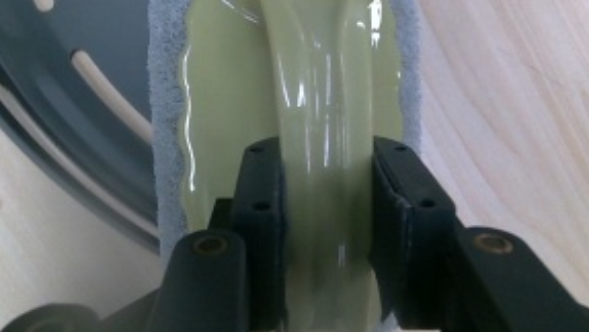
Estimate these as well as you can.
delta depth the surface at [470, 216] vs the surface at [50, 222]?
That's about 3.2 centimetres.
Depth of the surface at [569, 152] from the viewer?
Roughly 23.9 centimetres from the viewpoint.
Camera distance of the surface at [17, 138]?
15.9 centimetres.
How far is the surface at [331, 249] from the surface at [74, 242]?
15.8 centimetres
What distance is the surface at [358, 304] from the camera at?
Roughly 9.8 centimetres.
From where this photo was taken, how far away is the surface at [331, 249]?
Looks like 9.4 centimetres.
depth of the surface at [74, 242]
Maybe 20.6 centimetres.
